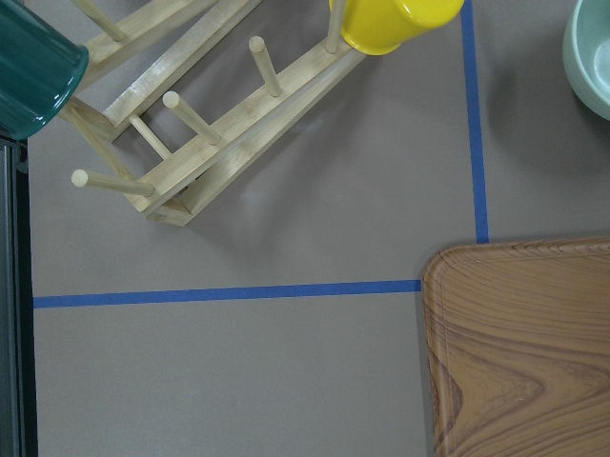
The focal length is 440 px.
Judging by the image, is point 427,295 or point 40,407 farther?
point 40,407

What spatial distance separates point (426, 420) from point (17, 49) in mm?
394

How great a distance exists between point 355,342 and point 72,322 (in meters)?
0.26

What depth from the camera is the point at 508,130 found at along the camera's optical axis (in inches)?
14.84

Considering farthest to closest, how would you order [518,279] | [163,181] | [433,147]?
[433,147] → [518,279] → [163,181]

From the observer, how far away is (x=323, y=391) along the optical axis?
1.243ft

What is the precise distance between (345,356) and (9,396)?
1.078 feet

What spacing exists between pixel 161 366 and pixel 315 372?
0.449 feet

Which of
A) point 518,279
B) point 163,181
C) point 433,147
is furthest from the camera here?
point 433,147

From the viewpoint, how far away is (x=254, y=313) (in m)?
0.39

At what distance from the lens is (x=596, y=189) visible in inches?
14.49

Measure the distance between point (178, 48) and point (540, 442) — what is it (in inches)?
17.60

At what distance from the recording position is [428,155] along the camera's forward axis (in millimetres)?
382

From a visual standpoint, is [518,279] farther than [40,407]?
No

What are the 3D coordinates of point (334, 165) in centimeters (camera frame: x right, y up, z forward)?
(2.5, 5.8, 38.9)

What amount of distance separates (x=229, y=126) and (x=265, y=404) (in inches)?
9.25

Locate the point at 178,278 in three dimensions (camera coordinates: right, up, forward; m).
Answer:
(-0.113, -0.042, 0.395)

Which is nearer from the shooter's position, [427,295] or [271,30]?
[427,295]

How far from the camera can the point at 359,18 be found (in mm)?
313

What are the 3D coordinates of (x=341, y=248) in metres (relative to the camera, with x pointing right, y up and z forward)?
(0.031, -0.015, 0.385)

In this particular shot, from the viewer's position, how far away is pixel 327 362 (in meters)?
0.38

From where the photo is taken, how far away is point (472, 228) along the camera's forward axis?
376mm

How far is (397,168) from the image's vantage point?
384 mm
